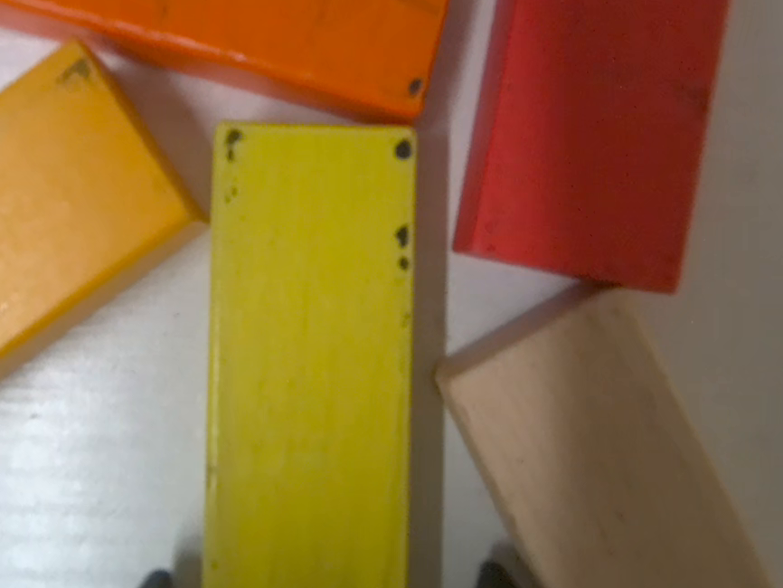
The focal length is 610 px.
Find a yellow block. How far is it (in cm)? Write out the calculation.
Position in the image: (311, 387)
Endpoints: (206, 462), (410, 467)
Size in the image = sqrt((410 - 206)^2 + (467 - 462)^2) = 204 px
Actual size ≈ 2.8 cm
Distance from the camera = focal length * actual size / size in the image = 610 * 2.8 / 204 = 8.4 cm
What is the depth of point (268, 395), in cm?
8.5
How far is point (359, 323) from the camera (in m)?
0.084
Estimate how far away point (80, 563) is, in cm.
10.2
